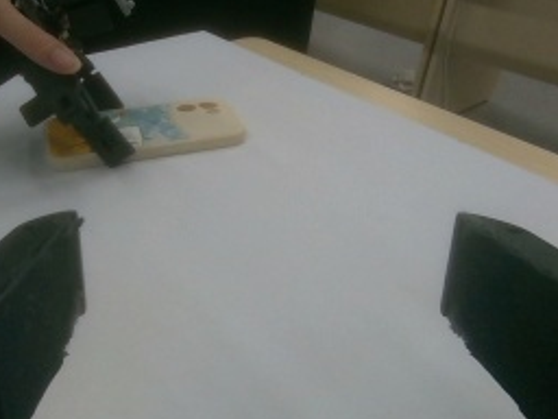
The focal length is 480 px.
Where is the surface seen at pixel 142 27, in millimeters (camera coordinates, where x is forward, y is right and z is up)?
(1256, -373, 499)

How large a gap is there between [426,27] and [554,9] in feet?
1.30

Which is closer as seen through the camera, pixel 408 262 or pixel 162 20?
pixel 408 262

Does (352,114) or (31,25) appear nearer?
(31,25)

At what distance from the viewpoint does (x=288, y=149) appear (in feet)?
1.36

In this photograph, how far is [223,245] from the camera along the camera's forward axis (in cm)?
30.4

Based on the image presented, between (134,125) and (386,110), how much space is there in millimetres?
282

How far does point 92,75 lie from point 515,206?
0.36 metres

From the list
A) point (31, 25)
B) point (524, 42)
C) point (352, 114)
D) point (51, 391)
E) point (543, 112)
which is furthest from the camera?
point (543, 112)

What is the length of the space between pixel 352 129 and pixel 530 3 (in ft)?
4.47

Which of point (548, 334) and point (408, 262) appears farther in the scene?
point (408, 262)

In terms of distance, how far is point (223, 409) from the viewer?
0.700 feet

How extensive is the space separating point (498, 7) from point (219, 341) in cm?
165.6

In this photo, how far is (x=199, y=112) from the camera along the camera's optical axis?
0.44 m

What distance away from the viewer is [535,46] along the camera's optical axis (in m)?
1.55

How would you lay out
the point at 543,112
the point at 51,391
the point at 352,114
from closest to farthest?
the point at 51,391 < the point at 352,114 < the point at 543,112

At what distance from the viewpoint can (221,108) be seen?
0.45 metres

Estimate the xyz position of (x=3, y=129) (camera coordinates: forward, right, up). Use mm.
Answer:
(394, -245, 71)

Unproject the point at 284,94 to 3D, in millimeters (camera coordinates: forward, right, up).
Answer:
(506, 4, 121)

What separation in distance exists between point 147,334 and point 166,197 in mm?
125

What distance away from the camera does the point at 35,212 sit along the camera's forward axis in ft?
1.02

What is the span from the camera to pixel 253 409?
215 mm

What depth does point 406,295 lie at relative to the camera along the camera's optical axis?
0.29m
